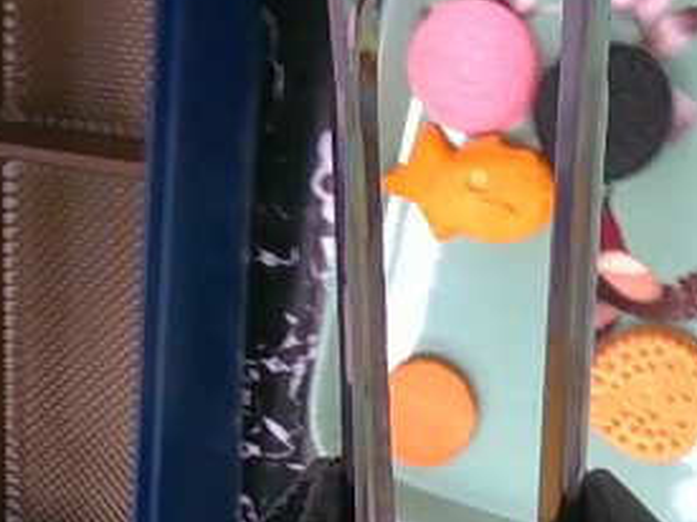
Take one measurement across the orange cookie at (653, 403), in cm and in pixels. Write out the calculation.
Physical span ≈ 4.9 cm
Opposite edges: (653, 325), (653, 462)
Apparent span = 462 − 325 = 137 px
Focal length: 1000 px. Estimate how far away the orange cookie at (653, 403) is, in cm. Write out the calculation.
Distance = focal length × physical span / apparent span = 1000 × 4.9 / 137 = 35.8 cm
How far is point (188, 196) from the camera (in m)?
0.321
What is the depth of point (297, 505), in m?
0.122
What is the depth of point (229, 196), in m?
0.350
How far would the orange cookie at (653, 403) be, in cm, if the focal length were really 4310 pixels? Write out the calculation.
Distance = focal length × physical span / apparent span = 4310 × 4.9 / 137 = 154.2 cm
